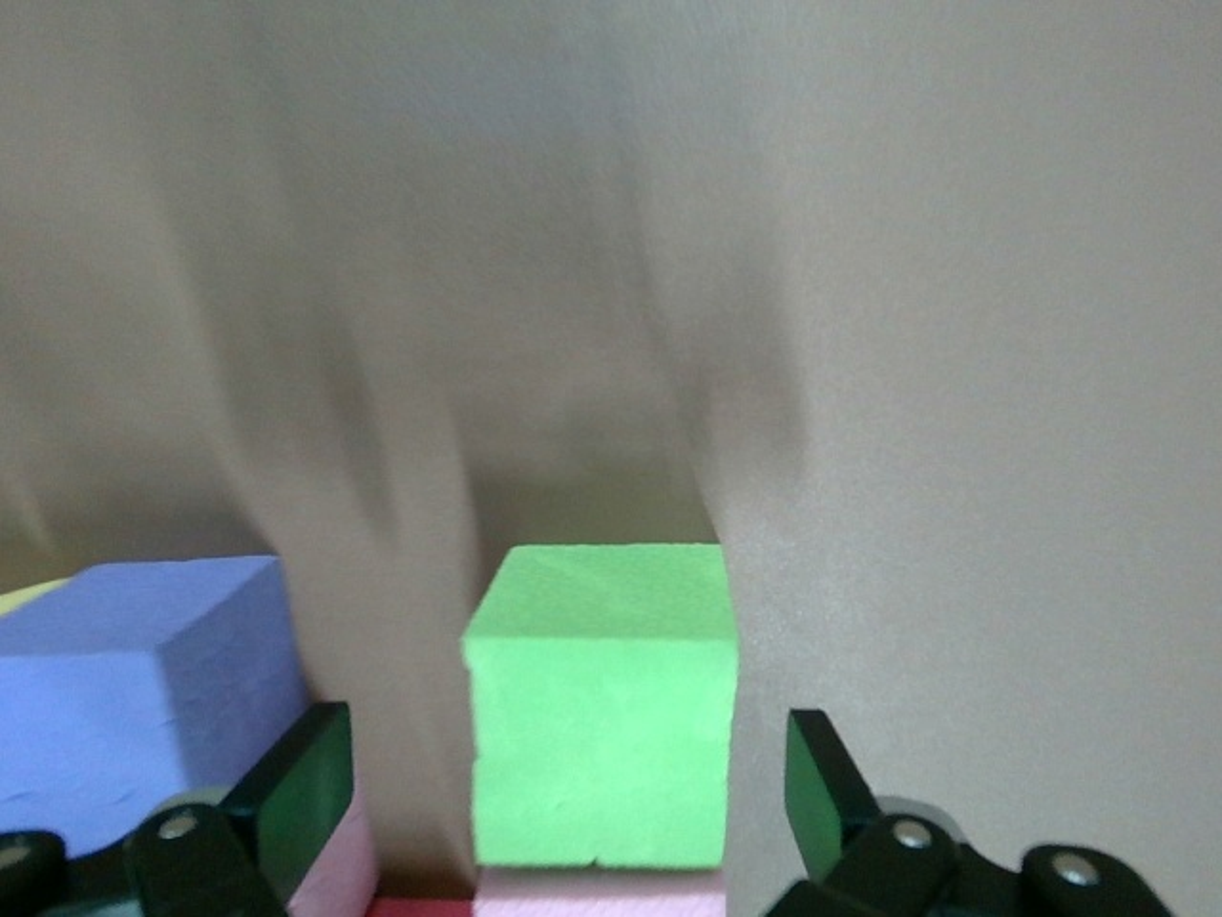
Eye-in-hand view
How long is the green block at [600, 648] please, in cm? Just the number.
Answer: 7.8
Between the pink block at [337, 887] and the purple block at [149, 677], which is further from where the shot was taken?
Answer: pink block
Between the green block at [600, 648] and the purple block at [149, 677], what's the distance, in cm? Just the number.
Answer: 10.7
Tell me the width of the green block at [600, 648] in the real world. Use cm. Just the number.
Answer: 5.4
